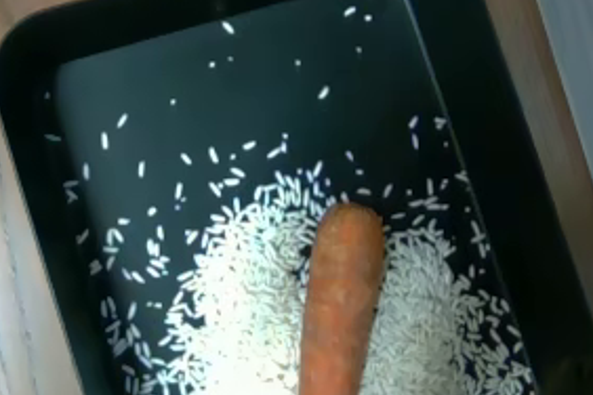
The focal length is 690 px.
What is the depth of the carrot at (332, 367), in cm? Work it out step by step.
Actual span ≈ 2.3 cm
Edges: (302, 363), (362, 372)
Span in the image = √((362 - 302)² + (372 - 363)²) = 61 px
Depth = focal length · actual span / span in the image = 690 · 2.3 / 61 = 26.0 cm
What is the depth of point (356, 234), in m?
0.260
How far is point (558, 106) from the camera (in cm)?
30.6
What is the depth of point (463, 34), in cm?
27.7
